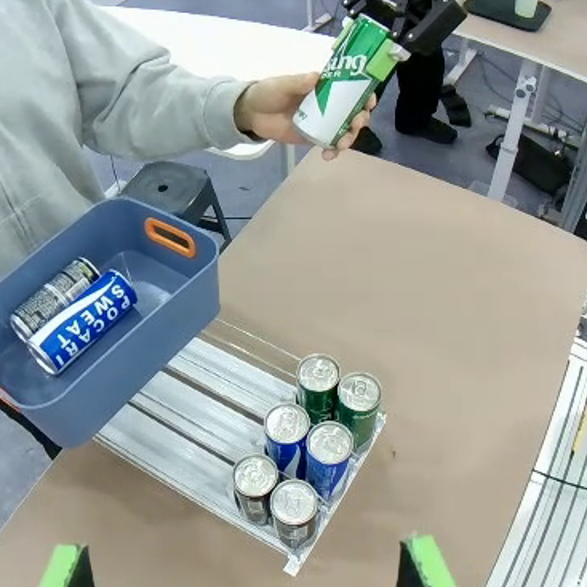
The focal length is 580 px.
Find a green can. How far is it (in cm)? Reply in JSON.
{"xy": [360, 392], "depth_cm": 65.2}
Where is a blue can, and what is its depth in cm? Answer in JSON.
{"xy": [79, 327], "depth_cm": 62.9}
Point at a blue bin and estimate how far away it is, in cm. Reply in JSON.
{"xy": [168, 256], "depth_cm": 71.0}
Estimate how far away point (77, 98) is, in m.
0.719
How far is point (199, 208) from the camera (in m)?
1.777
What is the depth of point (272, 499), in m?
0.611
